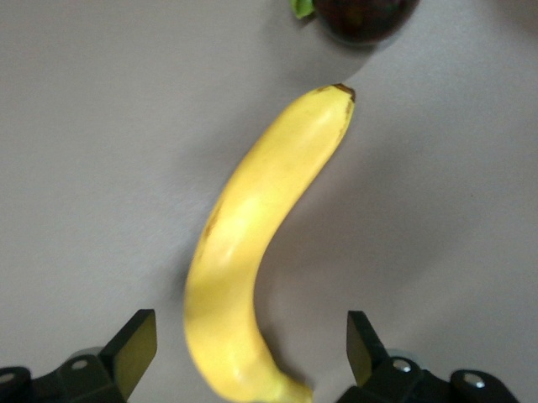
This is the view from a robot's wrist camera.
To line up with the dark fruit at (361, 13), the gripper must shift right.
The distance from the fingertips to the banana at (253, 244) is 1.7 inches.
Relative to where the jaws point in the wrist view, the dark fruit at (361, 13) is 6.0 inches up.
